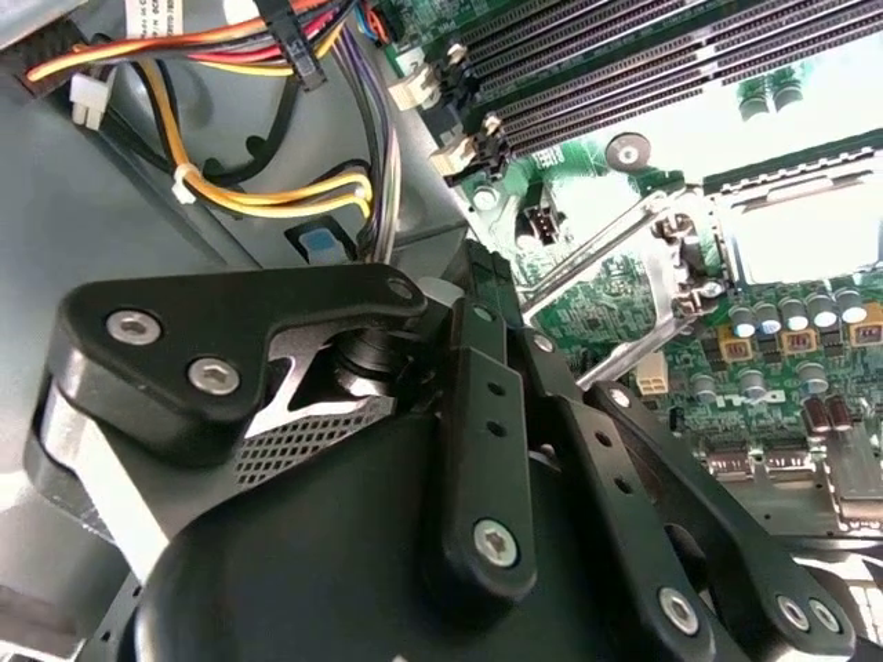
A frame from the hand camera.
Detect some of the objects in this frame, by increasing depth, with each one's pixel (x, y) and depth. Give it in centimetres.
1. black plastic connector: [282, 22], 10.3 cm
2. black memory slot: [849, 25], 11.1 cm
3. black memory slot: [707, 46], 12.0 cm
4. black memory slot: [620, 18], 12.0 cm
5. black memory slot: [530, 28], 12.5 cm
6. yellow cable: [249, 204], 12.8 cm
7. white plastic connector: [418, 87], 12.9 cm
8. white plastic connector: [451, 159], 14.1 cm
9. cylindrical capacitor: [853, 309], 16.3 cm
10. cylindrical capacitor: [821, 312], 16.6 cm
11. white plastic connector: [88, 95], 16.8 cm
12. cylindrical capacitor: [794, 313], 17.1 cm
13. cylindrical capacitor: [767, 316], 17.5 cm
14. cylindrical capacitor: [742, 319], 17.8 cm
15. cylindrical capacitor: [813, 378], 18.8 cm
16. cylindrical capacitor: [752, 385], 19.8 cm
17. cylindrical capacitor: [839, 413], 19.9 cm
18. white plastic connector: [651, 373], 20.2 cm
19. cylindrical capacitor: [816, 417], 20.2 cm
20. cylindrical capacitor: [704, 386], 20.7 cm

